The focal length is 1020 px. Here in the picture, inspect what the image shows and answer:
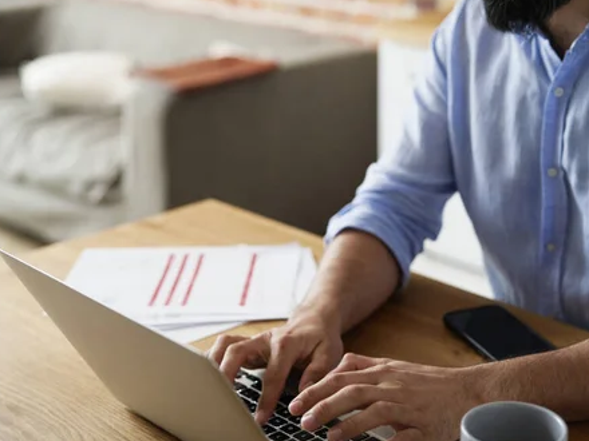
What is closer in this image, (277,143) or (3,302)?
(3,302)

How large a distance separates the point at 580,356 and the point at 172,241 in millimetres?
640

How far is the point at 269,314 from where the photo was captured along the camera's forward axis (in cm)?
120

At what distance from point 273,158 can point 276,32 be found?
630mm

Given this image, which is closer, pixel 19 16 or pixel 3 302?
pixel 3 302

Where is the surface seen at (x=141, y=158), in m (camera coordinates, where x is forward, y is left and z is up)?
(2.69, 0.40, 0.16)

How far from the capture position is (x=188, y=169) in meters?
2.67

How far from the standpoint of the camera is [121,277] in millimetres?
1308

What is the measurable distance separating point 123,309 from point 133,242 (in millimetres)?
233

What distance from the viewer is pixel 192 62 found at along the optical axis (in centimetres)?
281

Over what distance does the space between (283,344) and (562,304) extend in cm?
46

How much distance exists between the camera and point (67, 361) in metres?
1.11

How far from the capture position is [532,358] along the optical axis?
0.98m

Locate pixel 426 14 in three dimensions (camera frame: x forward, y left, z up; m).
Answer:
(2.83, -0.37, 0.57)

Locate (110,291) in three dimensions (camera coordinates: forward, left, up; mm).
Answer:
(1266, 228, -89)

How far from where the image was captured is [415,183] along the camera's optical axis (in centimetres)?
140

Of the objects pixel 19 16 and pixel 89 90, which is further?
pixel 19 16

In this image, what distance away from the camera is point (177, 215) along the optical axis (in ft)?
5.01

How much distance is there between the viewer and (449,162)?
56.2 inches

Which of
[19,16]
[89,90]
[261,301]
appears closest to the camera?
[261,301]

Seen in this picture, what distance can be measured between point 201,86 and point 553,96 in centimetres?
150

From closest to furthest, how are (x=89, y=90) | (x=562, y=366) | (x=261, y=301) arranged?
(x=562, y=366) < (x=261, y=301) < (x=89, y=90)

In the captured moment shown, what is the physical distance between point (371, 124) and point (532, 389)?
2.20 meters
